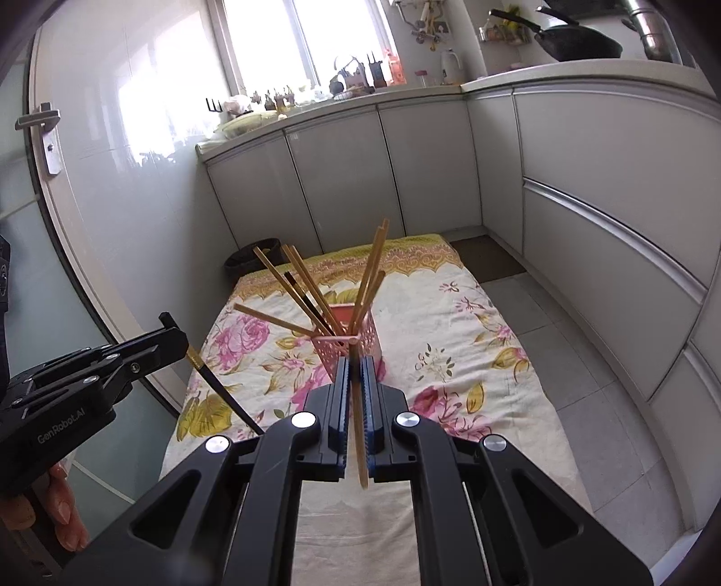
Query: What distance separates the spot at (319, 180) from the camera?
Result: ~1.124m
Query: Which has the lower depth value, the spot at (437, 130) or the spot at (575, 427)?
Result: the spot at (575, 427)
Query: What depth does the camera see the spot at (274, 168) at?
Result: ~1.080m
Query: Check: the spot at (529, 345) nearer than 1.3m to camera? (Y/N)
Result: Y
